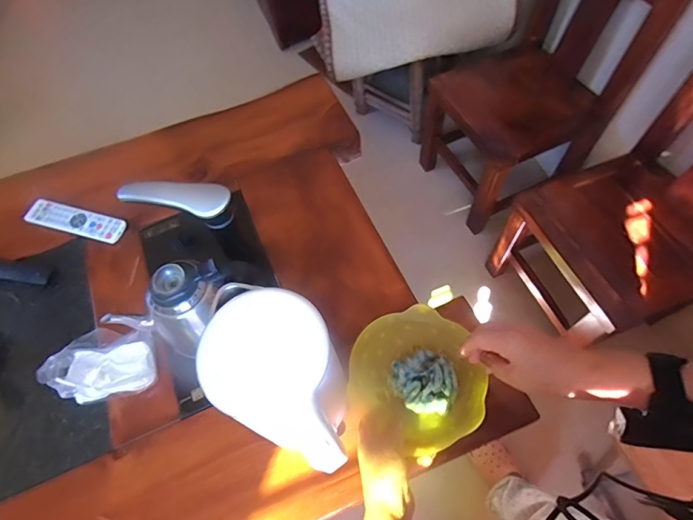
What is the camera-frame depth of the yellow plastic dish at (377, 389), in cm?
56.6
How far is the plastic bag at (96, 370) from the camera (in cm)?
61.8
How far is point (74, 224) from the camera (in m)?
0.757
